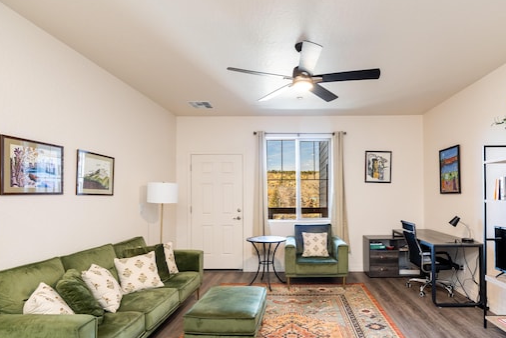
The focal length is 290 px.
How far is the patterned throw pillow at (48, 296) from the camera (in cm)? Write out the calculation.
Edge pixels: (22, 312), (74, 313)
Physical size ≈ 34.9 cm
Size in the image = sqrt((74 - 22)^2 + (313 - 312)^2) = 52 px
Distance from the camera = focal length * physical size / size in the image = 290 * 34.9 / 52 = 194.6 cm
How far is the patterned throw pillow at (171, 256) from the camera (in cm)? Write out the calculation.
Edge pixels: (166, 242), (174, 274)
Physical size ≈ 40.3 cm
Size in the image = sqrt((174 - 166)^2 + (274 - 242)^2) = 33 px
Distance from the camera = focal length * physical size / size in the image = 290 * 40.3 / 33 = 354.2 cm
